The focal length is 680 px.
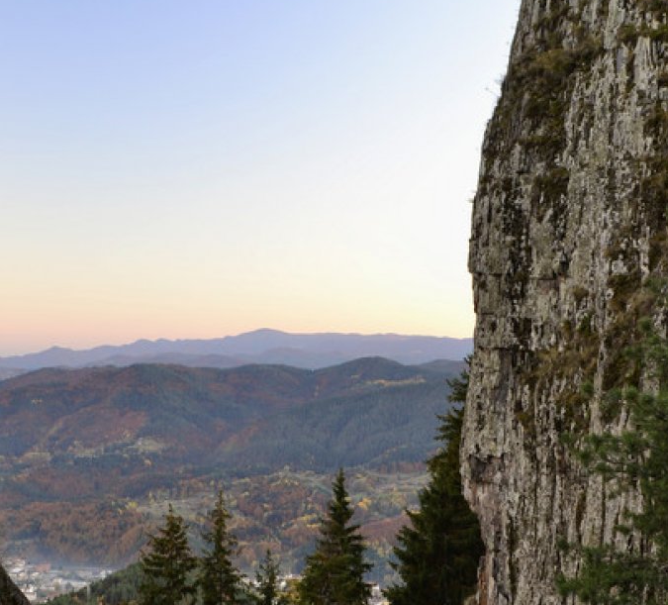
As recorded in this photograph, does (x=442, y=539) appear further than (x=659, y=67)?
Yes

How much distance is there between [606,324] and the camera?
53.7 ft

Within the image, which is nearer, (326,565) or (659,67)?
(659,67)

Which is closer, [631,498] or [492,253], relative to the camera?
[631,498]

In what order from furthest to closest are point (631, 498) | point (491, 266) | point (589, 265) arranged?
point (491, 266) > point (589, 265) > point (631, 498)

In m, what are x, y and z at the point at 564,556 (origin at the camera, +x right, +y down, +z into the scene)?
(5.88, 6.47, 16.53)

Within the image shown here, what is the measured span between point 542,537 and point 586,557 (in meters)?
10.0

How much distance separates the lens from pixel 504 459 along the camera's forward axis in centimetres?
1960

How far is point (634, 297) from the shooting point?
15.6m

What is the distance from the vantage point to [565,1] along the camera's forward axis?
2085 centimetres

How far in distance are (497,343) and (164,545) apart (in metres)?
13.6

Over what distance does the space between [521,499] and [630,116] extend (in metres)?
10.7

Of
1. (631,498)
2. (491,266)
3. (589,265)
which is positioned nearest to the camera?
(631,498)

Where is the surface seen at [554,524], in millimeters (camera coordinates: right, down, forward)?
(5743, 5761, 16931)

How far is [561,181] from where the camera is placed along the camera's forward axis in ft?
61.8

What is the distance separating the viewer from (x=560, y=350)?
1800 centimetres

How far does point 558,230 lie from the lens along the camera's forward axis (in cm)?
1855

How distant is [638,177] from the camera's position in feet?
53.7

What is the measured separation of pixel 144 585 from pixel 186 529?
7.68 ft

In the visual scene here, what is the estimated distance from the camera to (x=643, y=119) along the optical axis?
1661 centimetres

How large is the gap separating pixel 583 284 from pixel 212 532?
55.4 ft

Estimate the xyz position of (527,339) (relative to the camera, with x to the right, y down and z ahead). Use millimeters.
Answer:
(5757, 1092, 19592)

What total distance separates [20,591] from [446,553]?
1484 centimetres
